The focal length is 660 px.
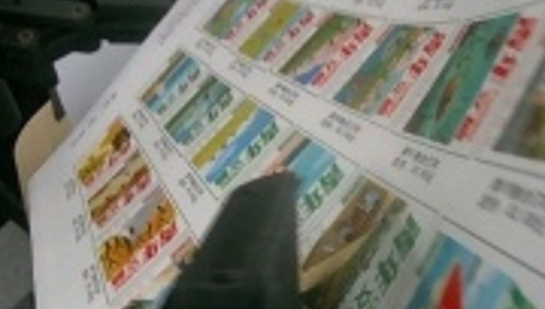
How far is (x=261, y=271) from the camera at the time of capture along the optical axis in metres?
0.08

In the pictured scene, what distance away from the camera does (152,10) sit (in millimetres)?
274

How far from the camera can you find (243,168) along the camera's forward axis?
0.21m

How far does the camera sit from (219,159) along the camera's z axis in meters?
0.23

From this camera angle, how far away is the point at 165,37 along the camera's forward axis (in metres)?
0.30

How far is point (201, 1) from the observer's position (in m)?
0.29

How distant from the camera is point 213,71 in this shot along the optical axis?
0.26 m

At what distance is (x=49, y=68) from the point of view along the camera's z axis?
27.2cm

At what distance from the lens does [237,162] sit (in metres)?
0.22
